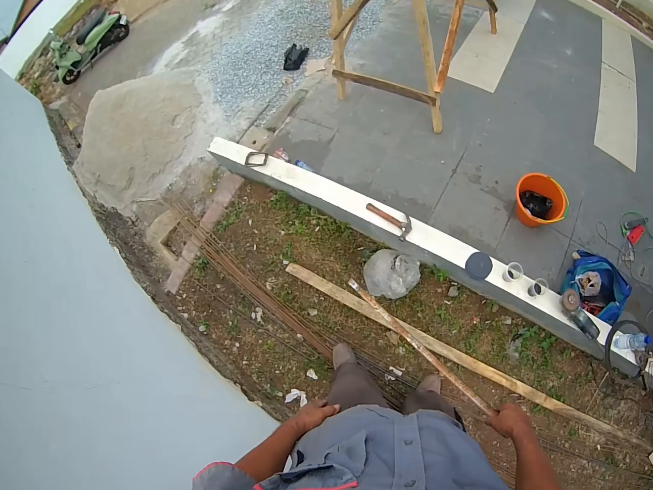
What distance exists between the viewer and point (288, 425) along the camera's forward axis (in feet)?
1.839

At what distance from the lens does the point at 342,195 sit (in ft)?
4.485

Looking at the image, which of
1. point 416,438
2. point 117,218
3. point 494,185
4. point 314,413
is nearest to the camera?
point 416,438

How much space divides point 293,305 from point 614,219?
197.2 centimetres

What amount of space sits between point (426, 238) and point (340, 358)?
2.068 ft

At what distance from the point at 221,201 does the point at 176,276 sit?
522 millimetres

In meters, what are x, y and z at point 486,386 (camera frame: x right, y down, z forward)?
(0.746, 0.674, 1.230)

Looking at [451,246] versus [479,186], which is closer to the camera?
[451,246]

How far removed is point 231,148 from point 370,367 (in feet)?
4.370

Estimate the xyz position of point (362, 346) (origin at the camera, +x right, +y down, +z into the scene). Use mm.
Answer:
(164, 481, 1421)

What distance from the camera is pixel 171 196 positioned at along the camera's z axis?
2167mm

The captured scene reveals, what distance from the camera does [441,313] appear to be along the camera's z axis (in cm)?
139.6

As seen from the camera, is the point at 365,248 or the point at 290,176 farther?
the point at 365,248

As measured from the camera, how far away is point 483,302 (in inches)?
53.33

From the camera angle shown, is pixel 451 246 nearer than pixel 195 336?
Yes

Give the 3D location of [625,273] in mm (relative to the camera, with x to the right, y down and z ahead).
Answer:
(1754, 134, 1199)

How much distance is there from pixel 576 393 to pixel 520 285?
808 mm

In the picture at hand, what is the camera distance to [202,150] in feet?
7.377

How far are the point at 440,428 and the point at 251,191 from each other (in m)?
1.600

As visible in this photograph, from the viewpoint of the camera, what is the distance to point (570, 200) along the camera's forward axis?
1437mm

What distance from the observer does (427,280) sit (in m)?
1.442

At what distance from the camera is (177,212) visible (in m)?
2.143

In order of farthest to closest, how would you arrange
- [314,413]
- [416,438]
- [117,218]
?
[117,218], [314,413], [416,438]
